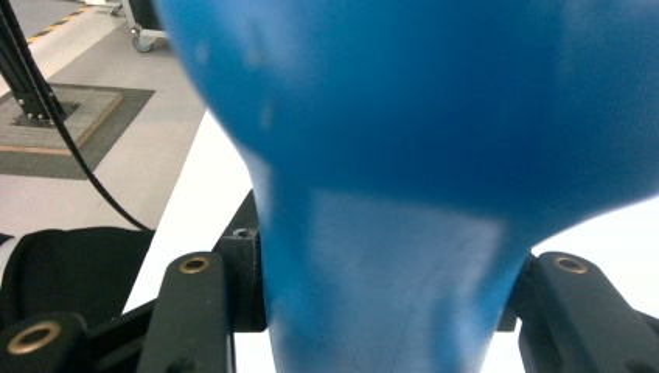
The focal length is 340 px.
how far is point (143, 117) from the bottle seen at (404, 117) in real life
1.722 meters
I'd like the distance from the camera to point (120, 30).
2.185 meters
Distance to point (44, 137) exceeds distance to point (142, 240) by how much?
1.005 meters
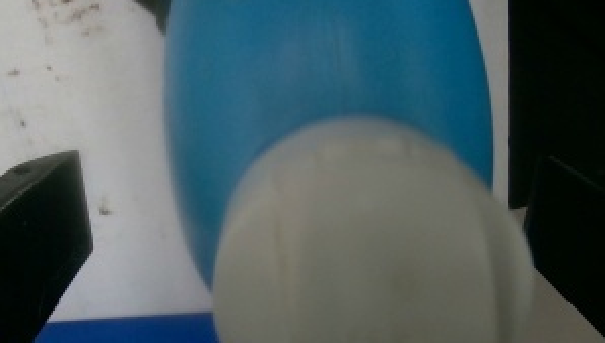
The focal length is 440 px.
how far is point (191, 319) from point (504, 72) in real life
0.253 meters
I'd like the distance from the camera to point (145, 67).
0.252 meters
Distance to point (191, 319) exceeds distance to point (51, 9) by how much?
0.068 meters
